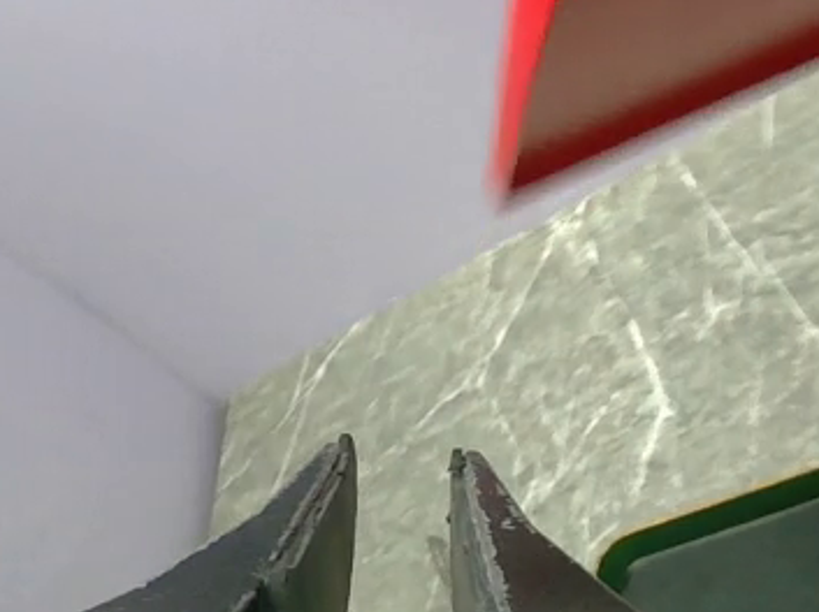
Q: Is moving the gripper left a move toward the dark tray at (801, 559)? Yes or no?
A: no
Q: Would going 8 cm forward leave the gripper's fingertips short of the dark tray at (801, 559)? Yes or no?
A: yes
